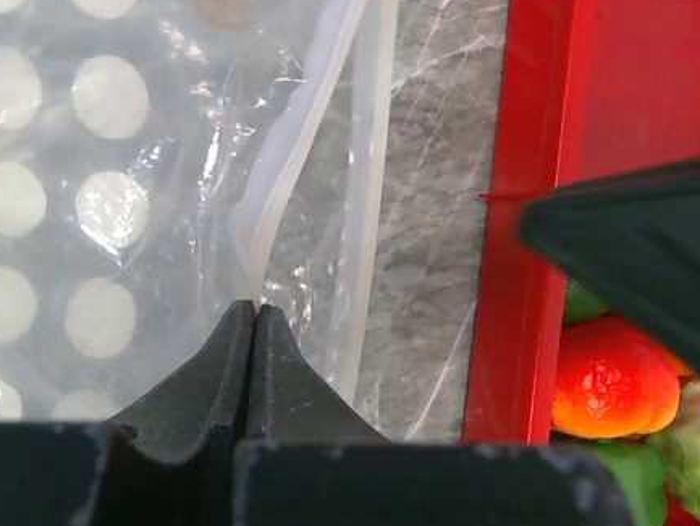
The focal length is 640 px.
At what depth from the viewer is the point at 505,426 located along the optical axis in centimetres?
33.8

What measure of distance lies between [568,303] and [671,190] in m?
0.19

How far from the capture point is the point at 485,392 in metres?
0.36

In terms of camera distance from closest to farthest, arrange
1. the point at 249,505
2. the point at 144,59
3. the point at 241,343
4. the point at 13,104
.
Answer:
the point at 249,505
the point at 241,343
the point at 13,104
the point at 144,59

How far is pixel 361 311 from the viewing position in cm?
35.8

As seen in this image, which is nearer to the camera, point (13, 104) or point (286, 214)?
point (13, 104)

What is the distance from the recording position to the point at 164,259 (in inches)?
11.96

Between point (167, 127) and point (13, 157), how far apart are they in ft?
0.24

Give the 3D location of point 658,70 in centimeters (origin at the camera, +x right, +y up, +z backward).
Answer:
(20.2, 12.7, -43.1)

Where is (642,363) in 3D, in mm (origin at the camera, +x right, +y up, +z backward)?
(152, -52, -347)

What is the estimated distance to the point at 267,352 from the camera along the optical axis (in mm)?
109

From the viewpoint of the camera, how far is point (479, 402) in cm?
37.0

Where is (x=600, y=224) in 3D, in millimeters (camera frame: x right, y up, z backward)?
(68, 11, -179)

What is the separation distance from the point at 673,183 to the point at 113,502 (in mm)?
165

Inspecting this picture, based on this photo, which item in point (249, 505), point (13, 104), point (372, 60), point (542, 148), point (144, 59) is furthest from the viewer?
point (372, 60)

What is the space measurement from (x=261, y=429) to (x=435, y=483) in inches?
1.90

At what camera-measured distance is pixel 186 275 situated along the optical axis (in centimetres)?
30.8

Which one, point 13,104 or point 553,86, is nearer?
point 13,104

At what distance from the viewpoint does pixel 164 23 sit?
298 mm

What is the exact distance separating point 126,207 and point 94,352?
71 millimetres

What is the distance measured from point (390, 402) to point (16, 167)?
0.23 metres

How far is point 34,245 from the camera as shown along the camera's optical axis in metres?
0.28

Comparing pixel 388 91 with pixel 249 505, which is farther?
pixel 388 91
